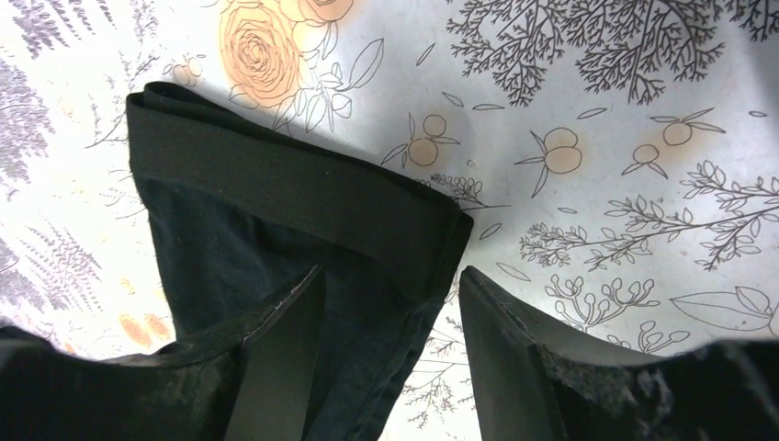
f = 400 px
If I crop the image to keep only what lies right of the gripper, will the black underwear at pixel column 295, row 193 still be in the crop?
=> no
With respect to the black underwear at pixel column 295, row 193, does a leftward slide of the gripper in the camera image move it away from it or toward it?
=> toward it
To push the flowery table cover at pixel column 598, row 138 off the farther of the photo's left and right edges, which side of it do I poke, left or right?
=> right
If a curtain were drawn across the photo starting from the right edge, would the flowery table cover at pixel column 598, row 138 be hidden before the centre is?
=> yes
